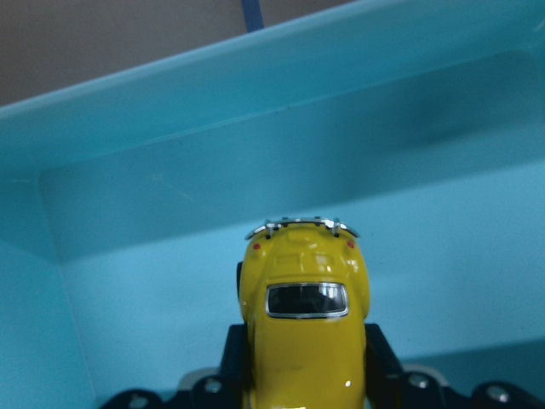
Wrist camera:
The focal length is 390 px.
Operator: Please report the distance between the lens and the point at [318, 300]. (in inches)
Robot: around 5.2 inches
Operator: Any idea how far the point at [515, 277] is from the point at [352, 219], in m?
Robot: around 0.094 meters
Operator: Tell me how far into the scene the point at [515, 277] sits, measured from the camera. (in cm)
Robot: around 21.5 centimeters
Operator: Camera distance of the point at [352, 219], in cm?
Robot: around 22.6 centimeters
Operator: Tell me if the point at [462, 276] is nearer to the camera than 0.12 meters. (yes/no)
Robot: no
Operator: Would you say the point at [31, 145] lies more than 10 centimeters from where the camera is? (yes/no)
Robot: yes
